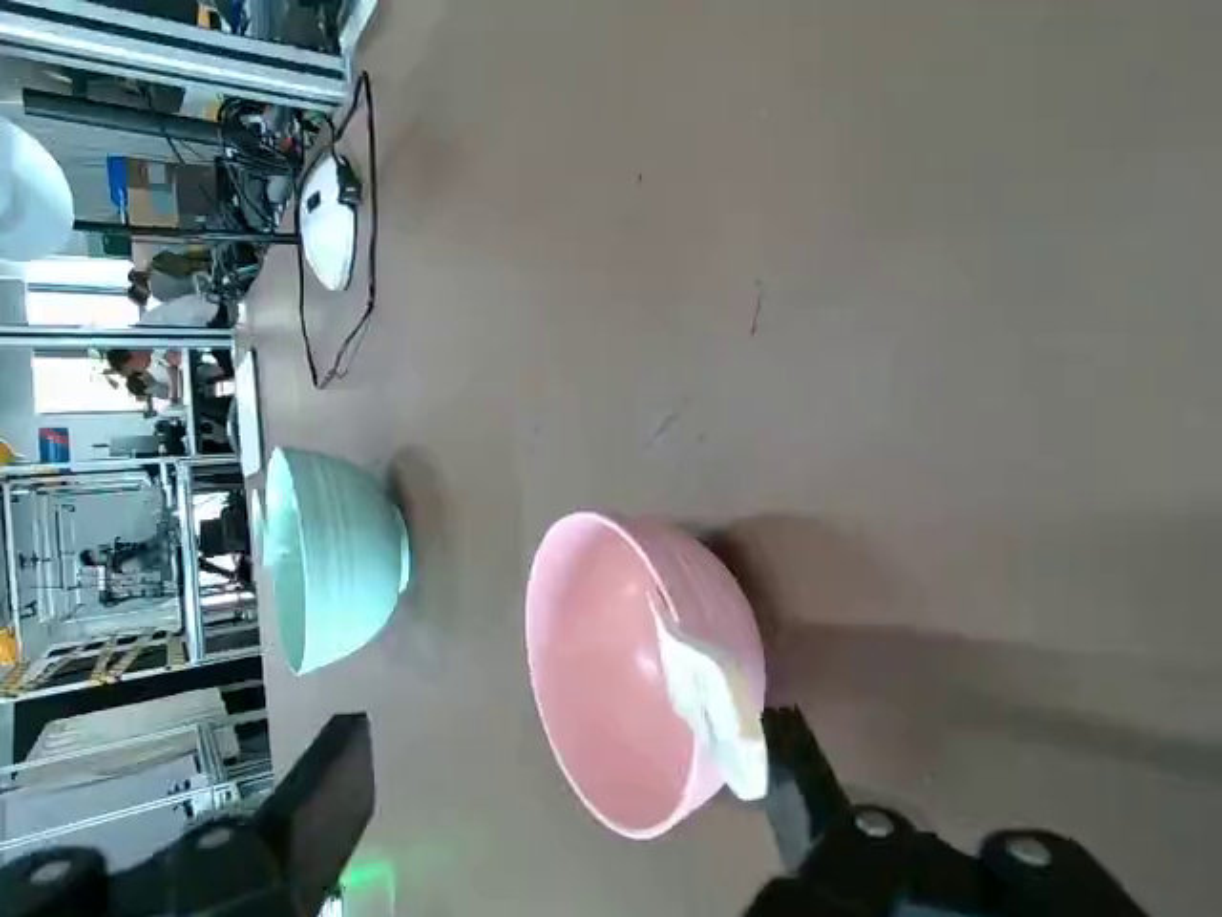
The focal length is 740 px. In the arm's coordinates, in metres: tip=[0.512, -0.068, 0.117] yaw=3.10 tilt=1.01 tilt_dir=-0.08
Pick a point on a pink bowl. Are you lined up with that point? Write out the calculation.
Pink bowl: pixel (631, 759)
Spot straight below the gripper: (930, 622)
Offset right in the image ≈ -0.107 m
Offset up in the image ≈ -0.078 m
Image right, in the arm's axes = (cos(yaw), sin(yaw)) = (cos(3.10), sin(3.10)) = (-0.999, 0.042)
Image up, in the arm's axes = (-sin(yaw), cos(yaw)) = (-0.042, -0.999)
Move = offset right * image right + offset up * image up = -0.107 * (-0.999, 0.042) + (-0.078) * (-0.042, -0.999) = (0.110, 0.073) m
Goal = tip + move = (0.512, -0.068) + (0.110, 0.073) = (0.622, 0.005) m
Distance to move = sqrt(0.110^2 + 0.073^2) = 0.132 m
Lined up (within 0.02 m)? 0.132 >= 0.02, so no
